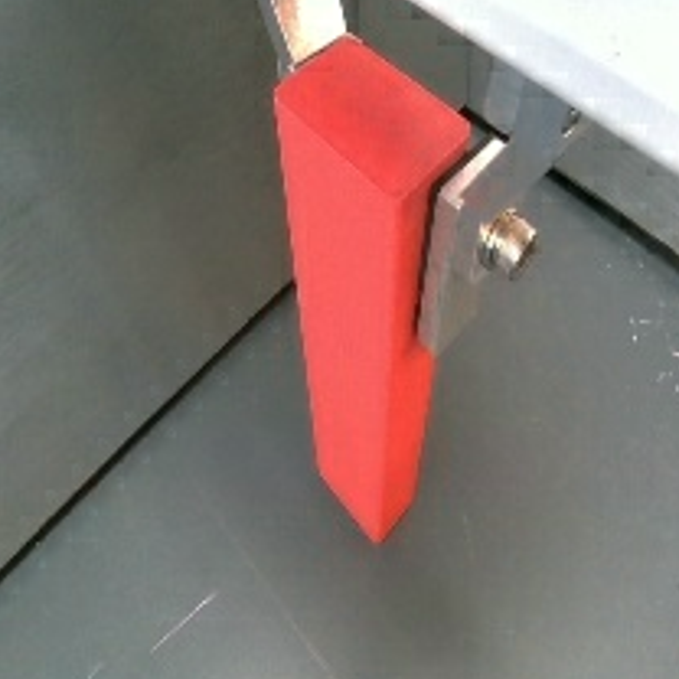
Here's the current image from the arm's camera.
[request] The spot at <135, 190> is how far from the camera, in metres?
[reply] 0.240 m.
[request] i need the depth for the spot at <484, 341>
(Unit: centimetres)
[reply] 27.0 cm.
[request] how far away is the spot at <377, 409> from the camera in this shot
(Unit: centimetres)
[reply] 16.8 cm.
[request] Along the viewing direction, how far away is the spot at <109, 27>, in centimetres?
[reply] 23.1 cm.
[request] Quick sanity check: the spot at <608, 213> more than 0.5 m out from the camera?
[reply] No.
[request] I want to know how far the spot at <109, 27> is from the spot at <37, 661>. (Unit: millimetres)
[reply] 206 mm.
